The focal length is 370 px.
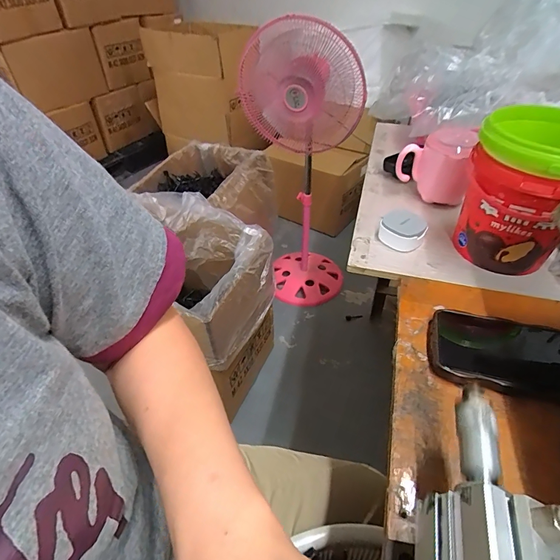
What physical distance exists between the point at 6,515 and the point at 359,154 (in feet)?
5.36

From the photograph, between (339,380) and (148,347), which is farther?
(339,380)

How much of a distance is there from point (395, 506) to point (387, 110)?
79.7cm

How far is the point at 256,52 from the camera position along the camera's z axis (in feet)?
3.29

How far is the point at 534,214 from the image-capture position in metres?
0.37

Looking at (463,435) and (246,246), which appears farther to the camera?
(246,246)

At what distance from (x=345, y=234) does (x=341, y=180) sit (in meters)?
0.26

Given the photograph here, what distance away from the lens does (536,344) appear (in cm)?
50.3

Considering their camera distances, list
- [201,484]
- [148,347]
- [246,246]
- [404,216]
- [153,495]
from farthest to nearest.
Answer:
1. [246,246]
2. [404,216]
3. [153,495]
4. [148,347]
5. [201,484]

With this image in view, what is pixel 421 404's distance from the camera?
12.42 inches

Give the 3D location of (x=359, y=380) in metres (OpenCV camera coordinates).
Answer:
(0.243, 0.306, 1.118)

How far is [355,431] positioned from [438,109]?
2.772ft

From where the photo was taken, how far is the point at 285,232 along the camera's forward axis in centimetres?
170.2

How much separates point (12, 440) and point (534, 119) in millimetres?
542

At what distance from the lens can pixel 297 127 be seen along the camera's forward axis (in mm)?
1012

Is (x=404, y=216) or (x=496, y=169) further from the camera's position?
(x=404, y=216)

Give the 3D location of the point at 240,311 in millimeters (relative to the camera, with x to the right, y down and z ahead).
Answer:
(-89, 70, 820)

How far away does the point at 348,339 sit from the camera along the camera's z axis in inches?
48.89

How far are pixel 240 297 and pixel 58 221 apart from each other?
63.3 centimetres

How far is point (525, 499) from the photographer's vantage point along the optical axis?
0.18m

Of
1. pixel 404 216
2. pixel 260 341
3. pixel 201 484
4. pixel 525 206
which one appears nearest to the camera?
pixel 201 484

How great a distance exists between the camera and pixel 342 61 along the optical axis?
0.88 meters

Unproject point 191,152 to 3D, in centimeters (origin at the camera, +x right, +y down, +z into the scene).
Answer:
(-33.3, -47.9, 137.5)
